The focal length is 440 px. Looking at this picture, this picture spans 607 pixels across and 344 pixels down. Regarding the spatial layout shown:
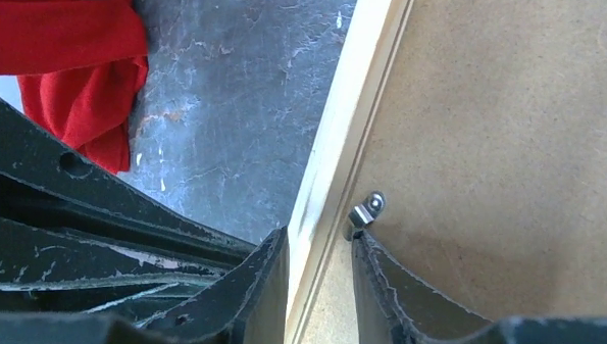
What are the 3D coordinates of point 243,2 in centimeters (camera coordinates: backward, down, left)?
(-23.0, -8.6, 3.0)

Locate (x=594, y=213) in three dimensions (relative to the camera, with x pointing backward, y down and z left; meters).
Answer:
(-0.100, 0.010, -0.068)

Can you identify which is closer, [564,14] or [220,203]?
[564,14]

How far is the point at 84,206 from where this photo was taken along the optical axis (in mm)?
135

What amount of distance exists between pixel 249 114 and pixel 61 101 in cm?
16.6

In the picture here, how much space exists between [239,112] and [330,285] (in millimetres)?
108

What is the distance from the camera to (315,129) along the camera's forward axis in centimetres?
18.7

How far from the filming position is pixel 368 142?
152 mm

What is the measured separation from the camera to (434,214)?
131 millimetres

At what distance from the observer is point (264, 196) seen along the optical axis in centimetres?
21.3

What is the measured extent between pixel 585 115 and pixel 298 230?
0.10 meters

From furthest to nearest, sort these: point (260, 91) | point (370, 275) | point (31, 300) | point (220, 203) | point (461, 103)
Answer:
point (220, 203), point (260, 91), point (31, 300), point (461, 103), point (370, 275)

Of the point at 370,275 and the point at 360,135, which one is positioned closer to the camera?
the point at 370,275

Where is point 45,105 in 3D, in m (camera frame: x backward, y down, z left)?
(-0.321, -0.047, 0.182)

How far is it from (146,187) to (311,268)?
0.640ft

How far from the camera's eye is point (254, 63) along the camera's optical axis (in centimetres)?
22.2

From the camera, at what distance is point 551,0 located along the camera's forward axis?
0.11 m

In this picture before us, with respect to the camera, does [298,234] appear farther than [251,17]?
No

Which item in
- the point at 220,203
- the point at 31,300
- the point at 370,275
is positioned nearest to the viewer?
the point at 370,275

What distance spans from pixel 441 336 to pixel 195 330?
3.8 cm

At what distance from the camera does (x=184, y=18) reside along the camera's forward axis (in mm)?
280

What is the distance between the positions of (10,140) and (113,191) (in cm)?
3.1

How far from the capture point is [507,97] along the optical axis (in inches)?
4.54
